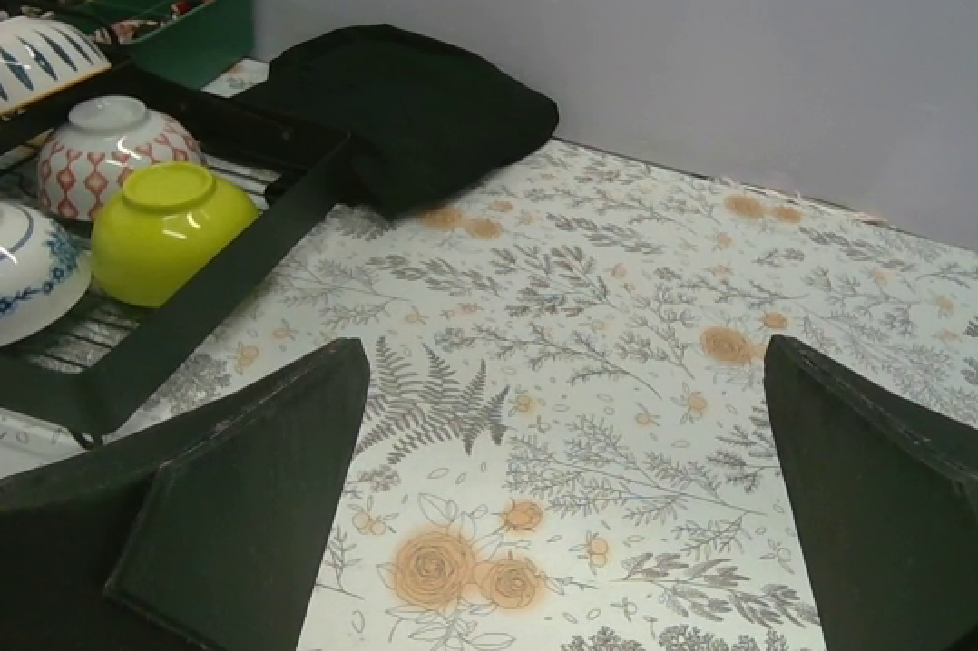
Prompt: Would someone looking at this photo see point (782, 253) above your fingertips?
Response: Yes.

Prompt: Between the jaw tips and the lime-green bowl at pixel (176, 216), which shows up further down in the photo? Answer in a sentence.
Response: The jaw tips are further down in the photo.

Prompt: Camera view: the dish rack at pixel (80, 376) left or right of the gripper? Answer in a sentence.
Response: The dish rack at pixel (80, 376) lies to the gripper's left.

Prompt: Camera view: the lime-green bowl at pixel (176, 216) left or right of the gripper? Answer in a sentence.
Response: The lime-green bowl at pixel (176, 216) lies to the gripper's left.

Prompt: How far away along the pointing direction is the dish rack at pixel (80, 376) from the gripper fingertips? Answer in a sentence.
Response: In the pointing direction, the distance still to close between the jaws and the dish rack at pixel (80, 376) is 9.6 centimetres.

